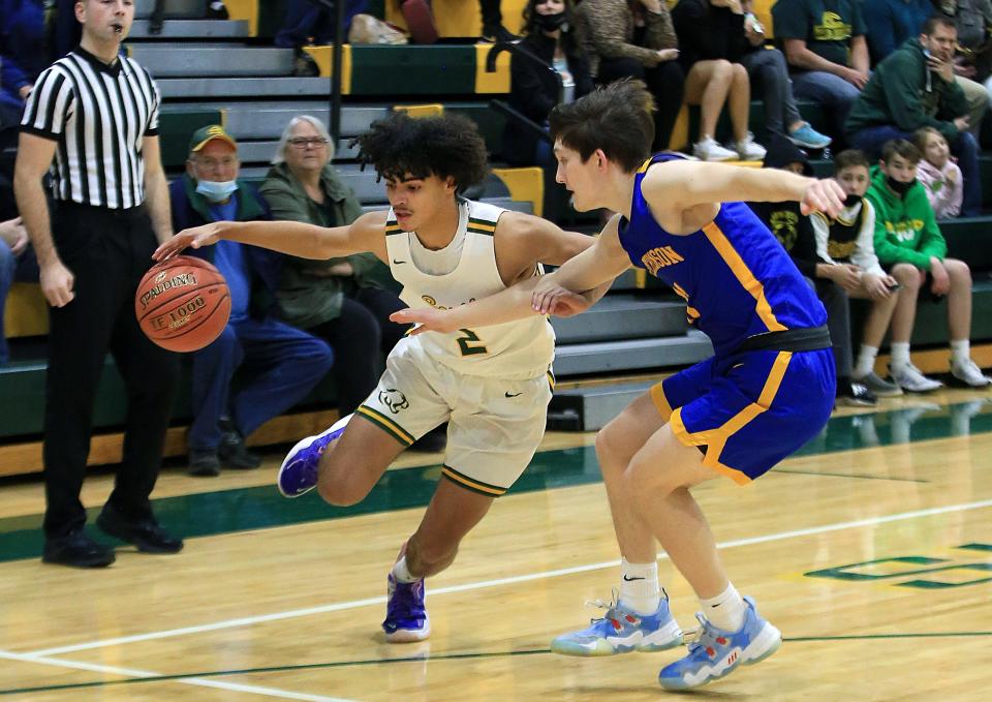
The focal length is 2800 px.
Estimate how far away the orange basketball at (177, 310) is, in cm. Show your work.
Edges: (183, 255), (183, 353)
Actual span ≈ 30.4 cm
Span in pixels = 353 - 255 = 98 px
Distance = focal length · actual span / span in pixels = 2800 · 30.4 / 98 = 868.6 cm
